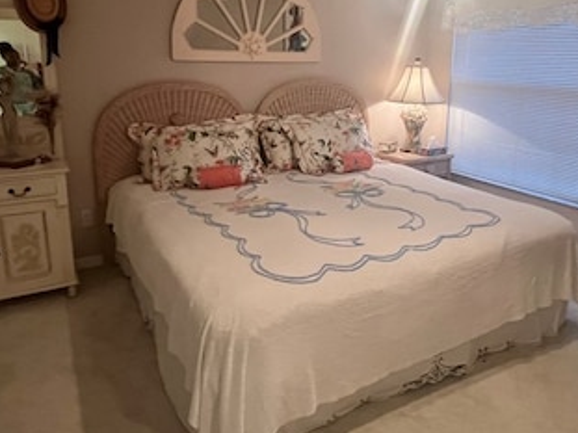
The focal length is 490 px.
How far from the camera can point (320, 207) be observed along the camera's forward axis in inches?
98.5

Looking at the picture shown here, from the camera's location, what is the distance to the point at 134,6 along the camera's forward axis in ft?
9.69

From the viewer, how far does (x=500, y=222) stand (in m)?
2.27

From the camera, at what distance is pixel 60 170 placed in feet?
8.72

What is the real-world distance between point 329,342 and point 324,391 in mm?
185

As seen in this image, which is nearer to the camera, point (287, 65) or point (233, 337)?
point (233, 337)

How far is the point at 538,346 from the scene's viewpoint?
249 centimetres

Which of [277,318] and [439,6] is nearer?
[277,318]

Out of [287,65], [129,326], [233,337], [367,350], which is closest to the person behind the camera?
[233,337]

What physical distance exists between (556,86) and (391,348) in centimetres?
247

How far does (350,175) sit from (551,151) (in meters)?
1.53

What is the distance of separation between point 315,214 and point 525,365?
1.20m

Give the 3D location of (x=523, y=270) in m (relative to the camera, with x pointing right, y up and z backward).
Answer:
(1.04, -0.22, -2.20)

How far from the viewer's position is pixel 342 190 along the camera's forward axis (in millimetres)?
2793

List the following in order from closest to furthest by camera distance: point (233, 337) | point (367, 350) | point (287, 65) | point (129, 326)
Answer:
point (233, 337)
point (367, 350)
point (129, 326)
point (287, 65)

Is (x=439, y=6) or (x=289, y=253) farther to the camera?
(x=439, y=6)

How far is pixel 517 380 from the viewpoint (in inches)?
89.1

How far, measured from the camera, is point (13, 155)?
2757 mm

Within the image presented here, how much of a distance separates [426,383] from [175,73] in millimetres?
2397

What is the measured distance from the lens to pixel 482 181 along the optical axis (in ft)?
13.3

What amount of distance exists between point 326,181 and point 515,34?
6.25 feet

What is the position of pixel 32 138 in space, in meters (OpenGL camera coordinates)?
(-1.54, 0.49, -2.89)

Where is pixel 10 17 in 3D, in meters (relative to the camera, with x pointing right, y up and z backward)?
(-1.58, 1.14, -2.65)
